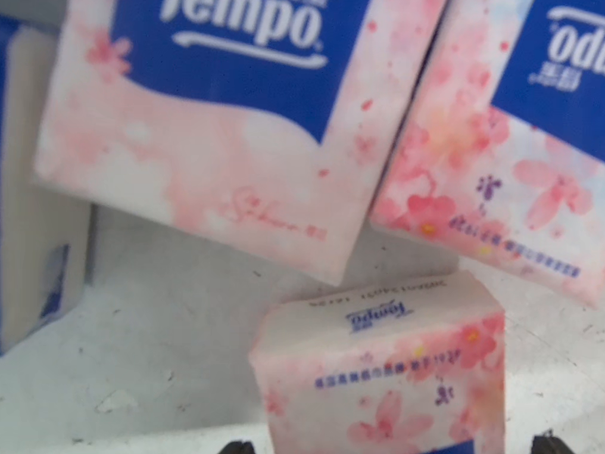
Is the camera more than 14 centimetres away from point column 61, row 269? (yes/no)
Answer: No
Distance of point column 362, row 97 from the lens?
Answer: Around 6.2 centimetres.
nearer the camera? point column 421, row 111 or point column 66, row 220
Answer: Point column 421, row 111 is nearer the lens.
